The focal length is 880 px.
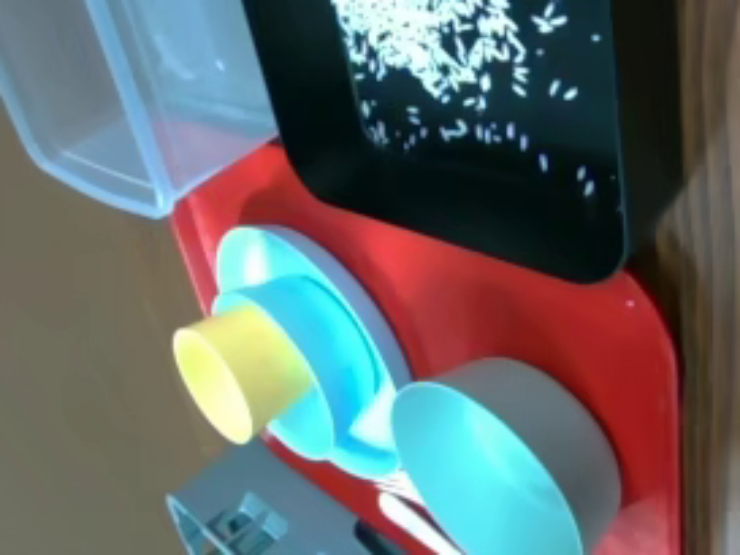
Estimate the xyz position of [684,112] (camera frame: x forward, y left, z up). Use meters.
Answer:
(0.294, -0.101, 0.053)

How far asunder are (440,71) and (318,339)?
0.595ft

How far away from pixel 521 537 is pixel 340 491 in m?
0.238

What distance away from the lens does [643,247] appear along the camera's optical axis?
0.334 metres

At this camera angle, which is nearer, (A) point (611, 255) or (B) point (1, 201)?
(A) point (611, 255)

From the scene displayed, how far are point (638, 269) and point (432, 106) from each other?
0.360 ft

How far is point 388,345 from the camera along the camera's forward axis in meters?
0.489

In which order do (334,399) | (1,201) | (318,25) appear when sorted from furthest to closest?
(1,201), (334,399), (318,25)

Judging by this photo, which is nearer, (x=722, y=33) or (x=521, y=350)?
(x=722, y=33)

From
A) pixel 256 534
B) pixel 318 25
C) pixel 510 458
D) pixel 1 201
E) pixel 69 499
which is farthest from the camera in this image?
pixel 69 499

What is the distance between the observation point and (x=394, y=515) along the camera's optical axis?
60.4 cm

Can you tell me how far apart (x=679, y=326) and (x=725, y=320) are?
0.021 m

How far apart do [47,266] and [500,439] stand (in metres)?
0.488

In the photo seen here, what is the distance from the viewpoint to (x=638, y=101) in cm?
27.7

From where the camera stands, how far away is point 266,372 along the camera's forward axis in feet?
1.583

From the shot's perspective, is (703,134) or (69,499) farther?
(69,499)

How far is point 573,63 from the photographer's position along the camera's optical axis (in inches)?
12.40

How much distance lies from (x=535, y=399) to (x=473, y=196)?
92 millimetres

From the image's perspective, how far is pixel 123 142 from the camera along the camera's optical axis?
0.493 metres

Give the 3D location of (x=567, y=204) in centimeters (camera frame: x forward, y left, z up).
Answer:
(34.6, -7.5, 2.8)

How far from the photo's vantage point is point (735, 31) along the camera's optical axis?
0.268 meters

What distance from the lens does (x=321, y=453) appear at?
53.5 centimetres

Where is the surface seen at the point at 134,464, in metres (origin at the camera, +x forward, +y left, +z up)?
(0.885, 0.244, -0.193)
